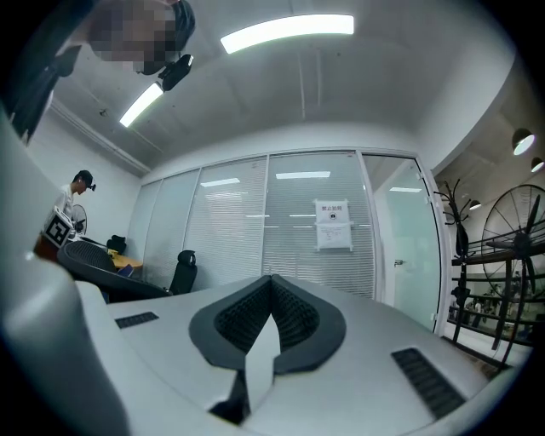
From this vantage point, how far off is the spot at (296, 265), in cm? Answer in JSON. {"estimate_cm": 108.1}
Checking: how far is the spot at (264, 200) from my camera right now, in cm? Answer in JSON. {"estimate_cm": 130.5}
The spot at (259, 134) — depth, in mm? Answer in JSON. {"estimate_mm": 1594}
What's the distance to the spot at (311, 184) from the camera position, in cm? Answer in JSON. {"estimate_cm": 124.9}
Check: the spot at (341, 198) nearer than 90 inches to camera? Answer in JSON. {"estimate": true}
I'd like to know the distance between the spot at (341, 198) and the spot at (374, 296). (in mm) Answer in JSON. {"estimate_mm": 958}
